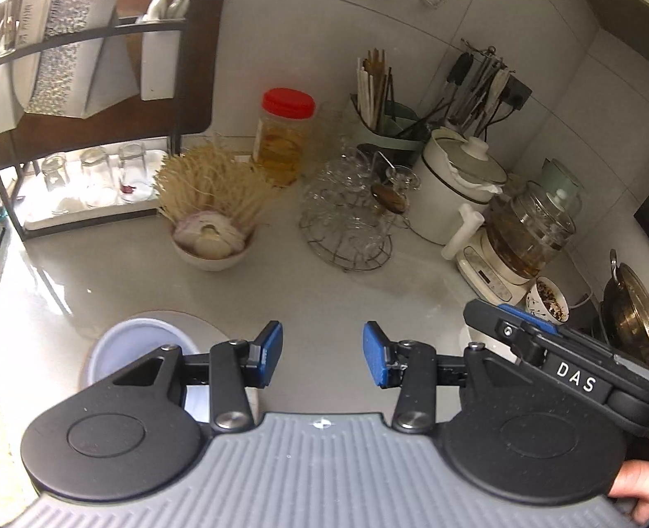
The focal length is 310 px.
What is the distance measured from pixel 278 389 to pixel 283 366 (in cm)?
3.1

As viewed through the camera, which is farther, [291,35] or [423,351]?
[291,35]

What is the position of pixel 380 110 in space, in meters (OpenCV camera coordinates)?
(0.104, -0.282, 0.516)

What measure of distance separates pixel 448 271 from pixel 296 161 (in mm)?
363

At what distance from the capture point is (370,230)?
43.8cm

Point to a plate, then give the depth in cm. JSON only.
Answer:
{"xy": [202, 323], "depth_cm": 30.6}

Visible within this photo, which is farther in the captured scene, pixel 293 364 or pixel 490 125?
pixel 490 125

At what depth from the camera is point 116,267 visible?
0.359 meters

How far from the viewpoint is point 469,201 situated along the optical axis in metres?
0.515

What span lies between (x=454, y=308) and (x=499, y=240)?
0.589ft

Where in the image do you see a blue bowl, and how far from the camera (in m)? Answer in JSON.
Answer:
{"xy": [137, 347], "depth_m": 0.234}

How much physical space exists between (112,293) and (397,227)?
516 millimetres

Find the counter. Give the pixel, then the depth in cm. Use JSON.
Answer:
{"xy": [324, 286], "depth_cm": 46.0}

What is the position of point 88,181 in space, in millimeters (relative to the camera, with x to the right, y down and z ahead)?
(-396, -135, 392)

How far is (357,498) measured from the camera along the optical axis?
0.040 meters

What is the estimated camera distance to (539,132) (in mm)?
888

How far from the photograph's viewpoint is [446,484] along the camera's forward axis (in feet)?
0.134

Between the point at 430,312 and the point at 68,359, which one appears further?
the point at 430,312

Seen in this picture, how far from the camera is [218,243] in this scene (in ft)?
1.114

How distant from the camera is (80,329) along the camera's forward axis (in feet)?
0.948
